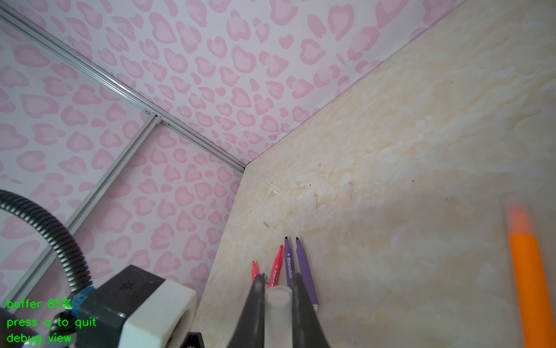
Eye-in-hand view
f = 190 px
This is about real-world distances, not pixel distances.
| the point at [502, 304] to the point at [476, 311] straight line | 1.9 centimeters |
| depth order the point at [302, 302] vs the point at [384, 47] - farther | The point at [384, 47] |
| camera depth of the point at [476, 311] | 17.2 centimeters |
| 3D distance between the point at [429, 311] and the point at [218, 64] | 66.9 centimeters |
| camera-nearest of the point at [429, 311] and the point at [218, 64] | The point at [429, 311] |
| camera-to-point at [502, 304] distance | 16.4 centimeters |
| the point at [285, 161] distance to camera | 59.3 centimeters |
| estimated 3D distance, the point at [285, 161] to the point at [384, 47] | 35.9 centimeters |
